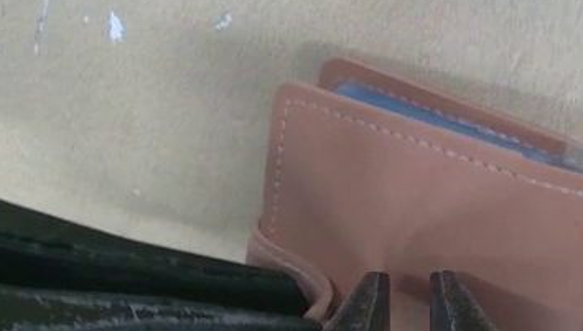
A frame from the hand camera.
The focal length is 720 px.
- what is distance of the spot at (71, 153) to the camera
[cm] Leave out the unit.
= 22.9
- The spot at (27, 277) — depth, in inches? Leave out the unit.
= 5.3
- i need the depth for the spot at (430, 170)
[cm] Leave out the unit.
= 14.5
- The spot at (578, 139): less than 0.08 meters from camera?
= no
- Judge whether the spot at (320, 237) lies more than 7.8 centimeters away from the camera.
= yes
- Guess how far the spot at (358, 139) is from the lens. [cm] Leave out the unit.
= 15.3
